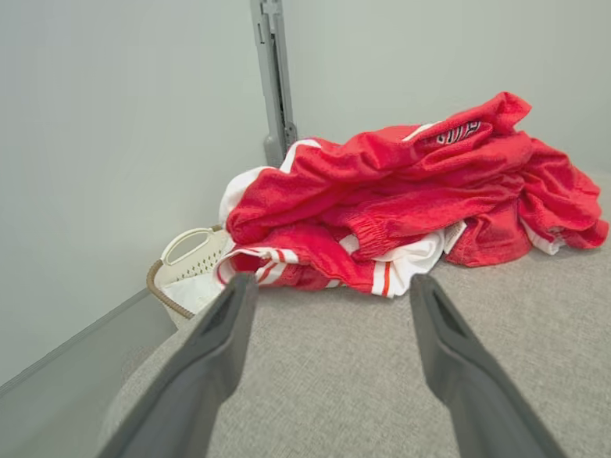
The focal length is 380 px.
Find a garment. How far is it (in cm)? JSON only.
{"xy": [415, 191], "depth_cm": 28.3}
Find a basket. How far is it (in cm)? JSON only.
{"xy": [187, 258], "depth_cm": 74.9}
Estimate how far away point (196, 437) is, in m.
0.070
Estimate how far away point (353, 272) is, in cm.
26.9
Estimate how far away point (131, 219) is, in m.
0.657
